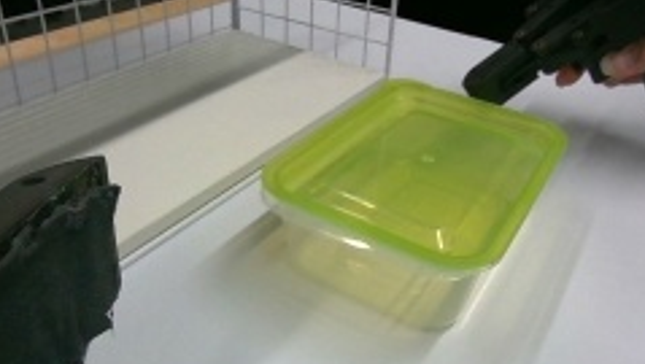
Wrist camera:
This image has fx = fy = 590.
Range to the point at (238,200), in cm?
32.9 cm
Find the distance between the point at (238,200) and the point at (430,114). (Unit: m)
0.125 m
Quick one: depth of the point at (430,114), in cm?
35.2 cm
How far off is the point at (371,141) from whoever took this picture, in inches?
12.9 in
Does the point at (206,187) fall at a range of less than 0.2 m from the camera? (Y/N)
N
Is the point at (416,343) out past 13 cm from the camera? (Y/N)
Y
